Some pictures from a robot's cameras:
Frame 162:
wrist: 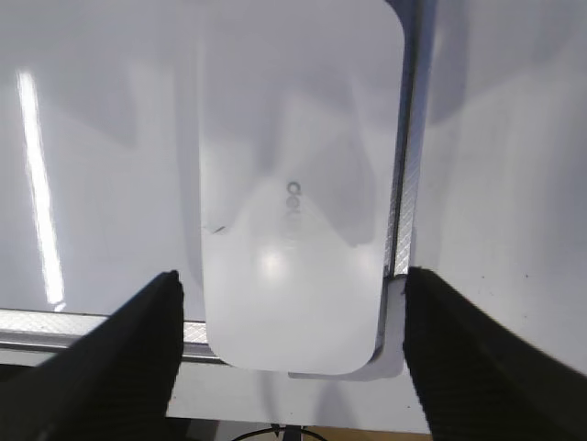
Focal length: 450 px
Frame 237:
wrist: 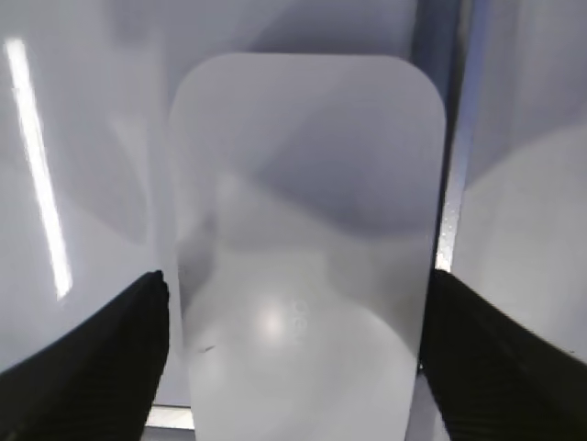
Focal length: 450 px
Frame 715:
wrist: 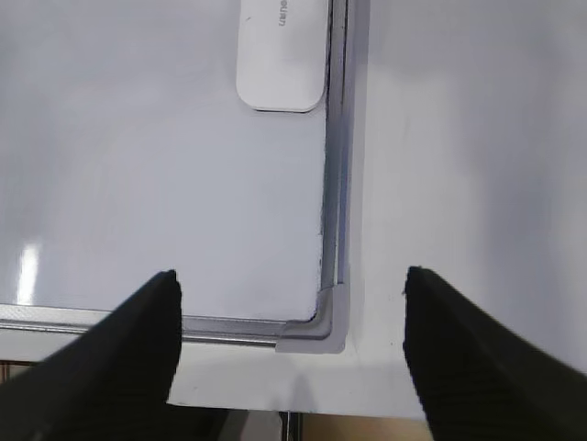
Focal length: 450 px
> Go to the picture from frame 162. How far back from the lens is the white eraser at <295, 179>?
14.1 cm.
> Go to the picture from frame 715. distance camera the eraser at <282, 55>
31.5 cm.
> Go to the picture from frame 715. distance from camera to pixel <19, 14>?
35.9 cm.
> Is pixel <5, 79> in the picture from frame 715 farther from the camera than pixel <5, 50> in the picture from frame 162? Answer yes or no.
Yes.
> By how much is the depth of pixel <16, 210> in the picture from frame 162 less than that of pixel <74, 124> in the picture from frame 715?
15.2 cm.
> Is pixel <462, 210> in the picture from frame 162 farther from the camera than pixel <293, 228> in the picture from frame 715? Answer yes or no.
No.
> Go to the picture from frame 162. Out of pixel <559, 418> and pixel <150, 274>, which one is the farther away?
Pixel <150, 274>.
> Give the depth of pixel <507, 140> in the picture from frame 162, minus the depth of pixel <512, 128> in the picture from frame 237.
4.0 cm.
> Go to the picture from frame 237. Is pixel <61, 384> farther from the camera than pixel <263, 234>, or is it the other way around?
Pixel <263, 234>.
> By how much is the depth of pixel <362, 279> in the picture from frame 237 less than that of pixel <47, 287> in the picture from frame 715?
22.2 cm.
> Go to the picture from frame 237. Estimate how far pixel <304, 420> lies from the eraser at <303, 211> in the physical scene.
6.3 cm.
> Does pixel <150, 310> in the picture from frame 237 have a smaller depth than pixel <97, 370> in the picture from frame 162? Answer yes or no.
No.
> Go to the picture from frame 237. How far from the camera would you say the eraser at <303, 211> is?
10.4 cm.
